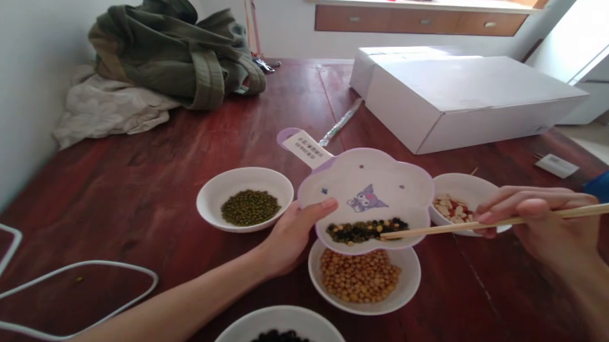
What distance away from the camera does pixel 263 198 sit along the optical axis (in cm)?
39.3

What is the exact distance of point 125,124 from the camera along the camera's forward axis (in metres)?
0.50

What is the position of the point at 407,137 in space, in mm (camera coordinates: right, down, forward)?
(195, -85, 484)

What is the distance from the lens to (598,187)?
409 millimetres

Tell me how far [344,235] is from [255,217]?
13.2cm

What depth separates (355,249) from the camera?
0.28m

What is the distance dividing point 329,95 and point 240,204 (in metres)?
0.43

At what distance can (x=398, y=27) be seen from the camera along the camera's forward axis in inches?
63.80

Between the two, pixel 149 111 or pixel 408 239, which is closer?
pixel 408 239

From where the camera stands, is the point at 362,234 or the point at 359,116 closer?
the point at 362,234

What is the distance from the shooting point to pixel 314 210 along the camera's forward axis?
10.13 inches

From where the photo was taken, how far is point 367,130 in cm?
53.7

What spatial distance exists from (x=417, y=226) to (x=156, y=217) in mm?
338

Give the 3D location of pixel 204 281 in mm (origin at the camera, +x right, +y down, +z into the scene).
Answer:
(-93, 138, 267)

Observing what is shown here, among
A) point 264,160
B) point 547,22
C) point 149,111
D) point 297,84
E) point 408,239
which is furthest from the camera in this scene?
point 547,22

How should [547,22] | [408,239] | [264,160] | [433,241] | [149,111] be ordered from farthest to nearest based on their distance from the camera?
[547,22] > [149,111] > [264,160] > [433,241] > [408,239]

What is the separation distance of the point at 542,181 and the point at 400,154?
255 mm

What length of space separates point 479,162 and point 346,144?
0.836 feet

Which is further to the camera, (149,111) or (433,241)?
(149,111)

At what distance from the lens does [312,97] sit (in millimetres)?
627

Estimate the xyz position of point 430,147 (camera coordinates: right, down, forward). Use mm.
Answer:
(231, -57, 465)

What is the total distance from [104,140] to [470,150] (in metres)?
0.69

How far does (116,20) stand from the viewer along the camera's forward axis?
0.49m
